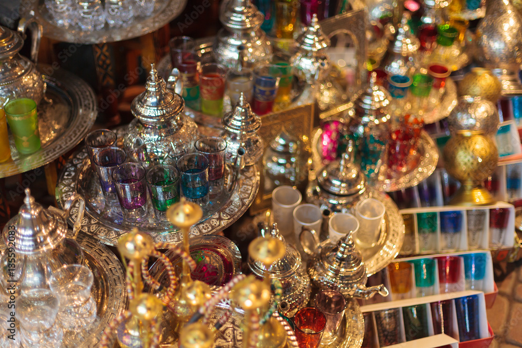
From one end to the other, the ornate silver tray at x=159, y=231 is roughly 309 mm.
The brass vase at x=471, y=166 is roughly 108 mm across.
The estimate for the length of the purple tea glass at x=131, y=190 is 91 mm.
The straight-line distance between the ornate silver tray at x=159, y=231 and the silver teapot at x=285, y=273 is 215 mm.
